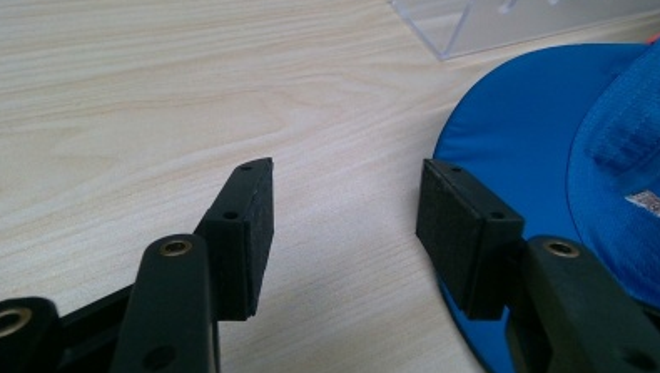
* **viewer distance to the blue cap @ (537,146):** 15 cm.
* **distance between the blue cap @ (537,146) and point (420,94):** 7 cm.
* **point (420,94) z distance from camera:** 20 cm.
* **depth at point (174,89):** 17 cm.
